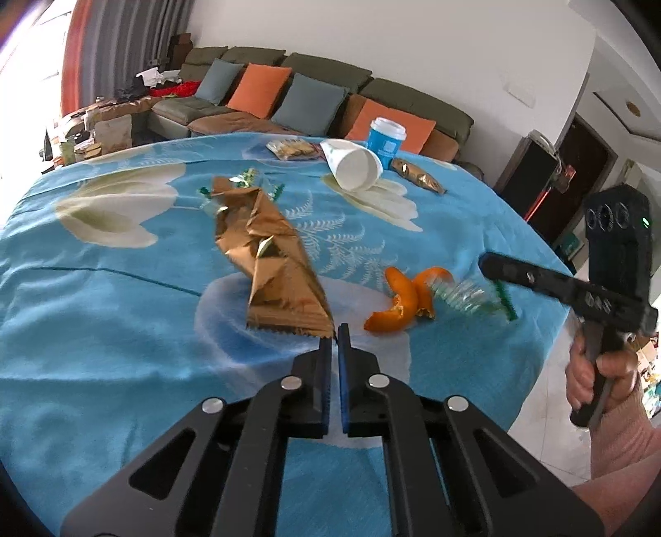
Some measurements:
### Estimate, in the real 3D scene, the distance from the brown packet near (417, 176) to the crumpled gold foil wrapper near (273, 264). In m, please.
Best guess: 0.343 m.

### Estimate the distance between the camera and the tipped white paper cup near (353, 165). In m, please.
It's about 0.280 m away.

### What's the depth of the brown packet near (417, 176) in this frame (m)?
Estimated at 0.383 m.

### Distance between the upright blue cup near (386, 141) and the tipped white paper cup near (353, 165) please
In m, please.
Around 0.123 m, point to point.

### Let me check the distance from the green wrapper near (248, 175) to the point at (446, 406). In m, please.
Around 0.205 m.

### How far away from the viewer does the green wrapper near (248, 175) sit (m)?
Looks like 0.194 m.

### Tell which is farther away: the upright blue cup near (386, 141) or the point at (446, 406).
The upright blue cup near (386, 141) is further away.

